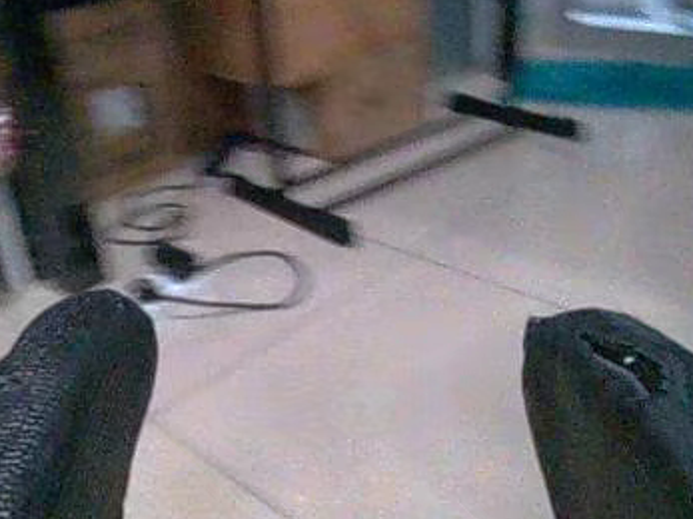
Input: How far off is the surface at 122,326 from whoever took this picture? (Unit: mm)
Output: Roughly 90 millimeters from the viewpoint.
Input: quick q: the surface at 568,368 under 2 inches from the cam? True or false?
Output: False
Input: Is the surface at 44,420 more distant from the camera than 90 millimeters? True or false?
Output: False
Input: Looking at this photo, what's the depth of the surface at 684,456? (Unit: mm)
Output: 70 millimeters from the camera.
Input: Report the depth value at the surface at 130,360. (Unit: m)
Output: That's 0.089 meters.
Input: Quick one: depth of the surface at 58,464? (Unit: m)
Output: The surface at 58,464 sits about 0.064 meters away.
